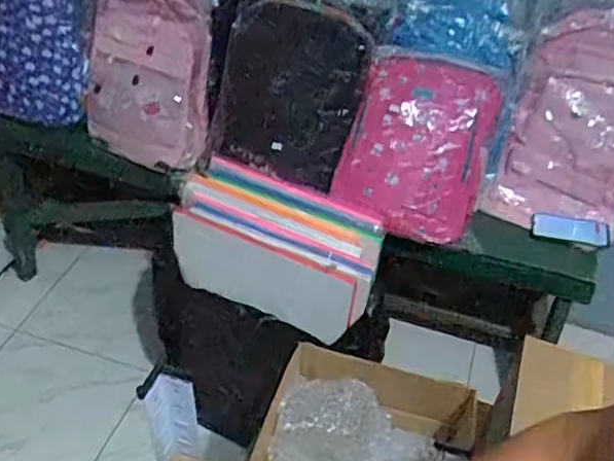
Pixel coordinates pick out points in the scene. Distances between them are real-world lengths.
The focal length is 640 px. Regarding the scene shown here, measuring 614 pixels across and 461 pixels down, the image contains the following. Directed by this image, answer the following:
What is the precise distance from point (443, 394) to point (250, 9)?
0.91m

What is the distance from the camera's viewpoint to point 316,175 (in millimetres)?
1429

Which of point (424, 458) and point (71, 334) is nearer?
point (424, 458)

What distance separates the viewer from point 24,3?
1321 mm

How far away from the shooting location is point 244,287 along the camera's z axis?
1234 millimetres

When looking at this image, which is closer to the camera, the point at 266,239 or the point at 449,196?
the point at 266,239

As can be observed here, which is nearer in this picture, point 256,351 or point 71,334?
point 256,351

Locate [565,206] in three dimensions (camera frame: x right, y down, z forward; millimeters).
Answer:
(561, -53, 1364)

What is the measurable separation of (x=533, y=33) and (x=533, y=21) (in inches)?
0.98

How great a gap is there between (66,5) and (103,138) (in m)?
0.28

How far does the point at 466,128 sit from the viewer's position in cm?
125.8

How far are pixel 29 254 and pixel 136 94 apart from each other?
0.65m

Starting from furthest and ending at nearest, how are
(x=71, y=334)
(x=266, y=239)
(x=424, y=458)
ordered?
(x=71, y=334)
(x=266, y=239)
(x=424, y=458)

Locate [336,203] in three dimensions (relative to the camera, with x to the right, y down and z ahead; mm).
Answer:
(58, -53, 1248)

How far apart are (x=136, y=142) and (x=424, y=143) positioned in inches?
24.43

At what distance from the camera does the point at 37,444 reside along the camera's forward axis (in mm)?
1463

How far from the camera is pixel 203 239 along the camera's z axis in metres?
1.21

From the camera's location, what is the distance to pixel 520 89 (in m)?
1.35

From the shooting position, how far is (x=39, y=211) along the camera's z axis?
1746 millimetres

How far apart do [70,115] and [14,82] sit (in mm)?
128

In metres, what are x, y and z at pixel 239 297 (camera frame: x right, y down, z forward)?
(-0.131, 0.130, 1.250)

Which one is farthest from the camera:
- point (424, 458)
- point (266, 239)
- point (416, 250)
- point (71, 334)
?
point (71, 334)

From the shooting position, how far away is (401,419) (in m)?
0.91
